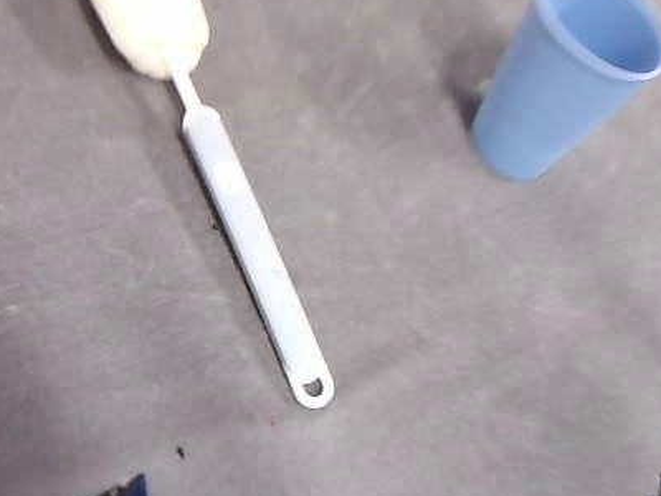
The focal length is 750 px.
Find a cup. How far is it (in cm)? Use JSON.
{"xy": [564, 75], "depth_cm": 40.2}
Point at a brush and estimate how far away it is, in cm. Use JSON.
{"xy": [238, 224], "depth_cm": 37.4}
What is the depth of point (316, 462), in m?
0.347
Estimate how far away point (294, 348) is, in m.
0.359
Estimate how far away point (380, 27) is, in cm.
50.2
